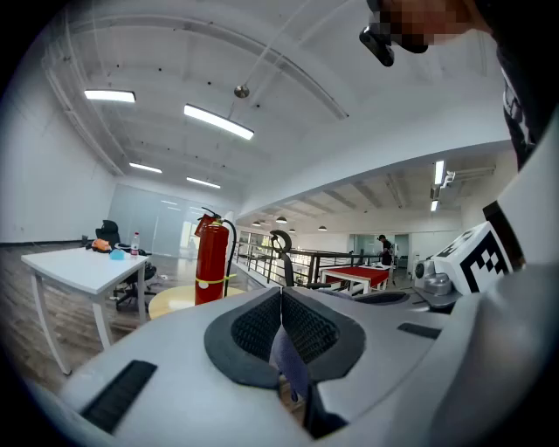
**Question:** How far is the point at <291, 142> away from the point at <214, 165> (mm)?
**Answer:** Roughly 3150 mm in a straight line.

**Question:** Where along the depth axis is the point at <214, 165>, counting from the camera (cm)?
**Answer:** Around 453.2 cm.

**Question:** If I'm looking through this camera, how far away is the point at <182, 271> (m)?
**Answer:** Roughly 3.017 m from the viewpoint.

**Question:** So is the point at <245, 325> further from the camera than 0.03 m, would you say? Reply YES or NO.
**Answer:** YES

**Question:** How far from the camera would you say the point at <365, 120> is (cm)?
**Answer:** Estimated at 161.8 cm.

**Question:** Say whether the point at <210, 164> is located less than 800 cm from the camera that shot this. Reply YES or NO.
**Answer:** YES

